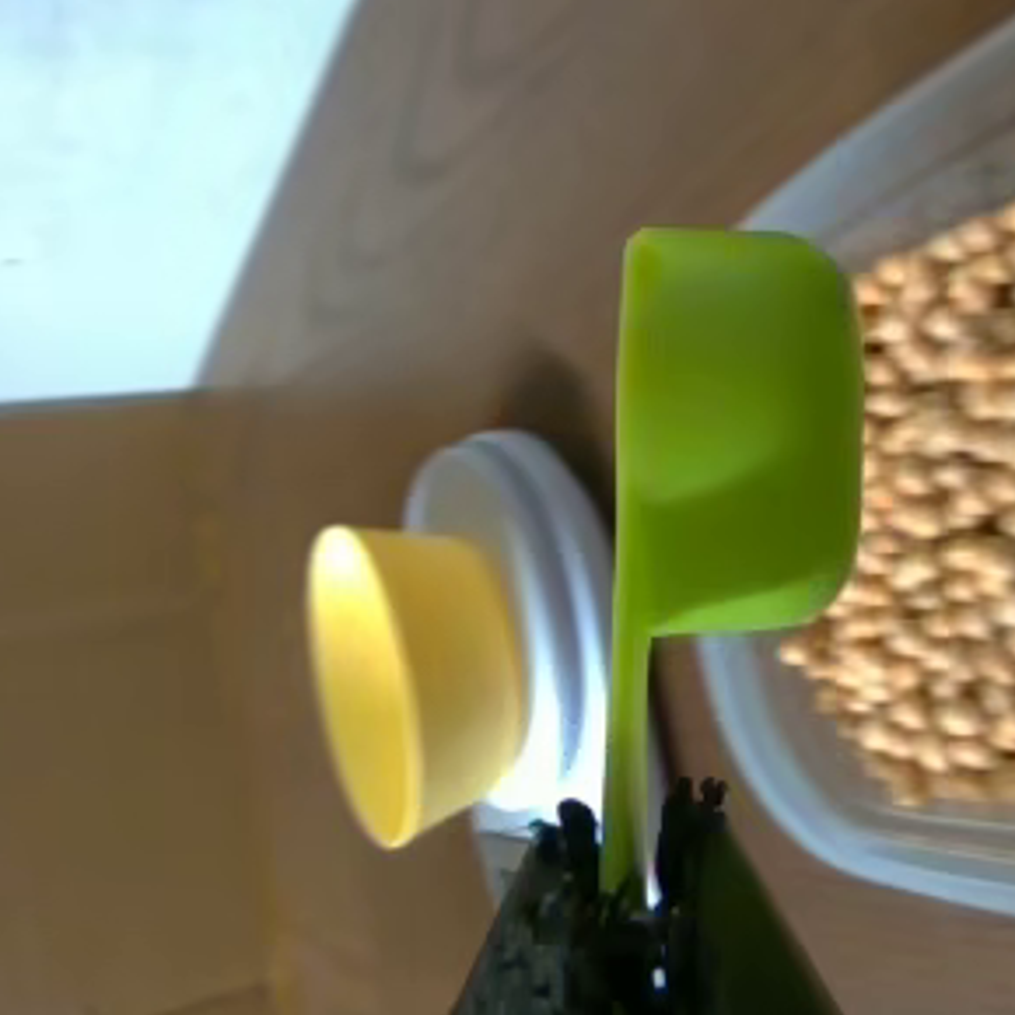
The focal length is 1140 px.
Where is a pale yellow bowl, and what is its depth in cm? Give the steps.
Pixel: (414, 649)
Edge pixels: (395, 532), (442, 815)
Span in pixels = √((442 - 395)² + (815 - 532)²) = 287 px
True span ≈ 9.8 cm
Depth = focal length × true span / span in pixels = 1140 × 9.8 / 287 = 38.9 cm
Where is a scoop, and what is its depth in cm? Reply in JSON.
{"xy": [740, 334], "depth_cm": 10.8}
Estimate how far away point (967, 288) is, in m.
0.18
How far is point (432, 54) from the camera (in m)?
0.50
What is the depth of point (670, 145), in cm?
35.1
